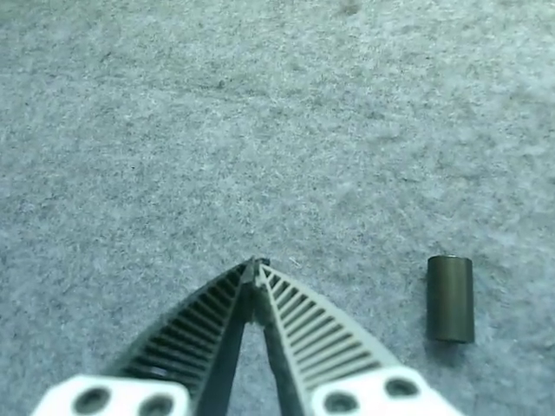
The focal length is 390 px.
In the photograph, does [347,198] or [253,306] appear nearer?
[253,306]

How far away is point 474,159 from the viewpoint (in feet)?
0.630

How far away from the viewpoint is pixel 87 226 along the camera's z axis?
0.217 meters

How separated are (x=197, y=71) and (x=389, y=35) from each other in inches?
4.59

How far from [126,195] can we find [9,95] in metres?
0.126

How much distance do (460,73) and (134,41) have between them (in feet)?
0.668

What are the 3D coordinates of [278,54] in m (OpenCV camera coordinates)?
(0.001, -0.092, 0.237)

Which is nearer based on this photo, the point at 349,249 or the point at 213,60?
the point at 349,249

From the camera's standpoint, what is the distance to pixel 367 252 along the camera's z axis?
7.28 inches

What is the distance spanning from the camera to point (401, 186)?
194mm

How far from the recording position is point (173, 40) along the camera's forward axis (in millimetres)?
256

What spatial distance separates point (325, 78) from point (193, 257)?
0.408ft

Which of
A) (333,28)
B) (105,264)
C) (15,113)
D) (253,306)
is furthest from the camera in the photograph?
(15,113)

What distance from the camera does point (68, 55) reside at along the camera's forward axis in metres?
0.268

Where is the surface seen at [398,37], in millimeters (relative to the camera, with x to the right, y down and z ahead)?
(70, -97, 226)

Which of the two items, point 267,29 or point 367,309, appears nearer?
point 367,309

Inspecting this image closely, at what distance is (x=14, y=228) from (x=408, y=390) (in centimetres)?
23.3

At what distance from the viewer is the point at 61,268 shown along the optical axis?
0.692 ft

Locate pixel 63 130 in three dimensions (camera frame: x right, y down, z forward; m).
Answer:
(-0.133, -0.048, 0.245)

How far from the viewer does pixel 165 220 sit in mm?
210

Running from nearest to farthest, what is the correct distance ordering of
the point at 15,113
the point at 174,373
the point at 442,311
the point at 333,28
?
the point at 174,373 → the point at 442,311 → the point at 333,28 → the point at 15,113

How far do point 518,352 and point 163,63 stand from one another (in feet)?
0.804

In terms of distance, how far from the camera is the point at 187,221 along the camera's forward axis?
0.207 meters
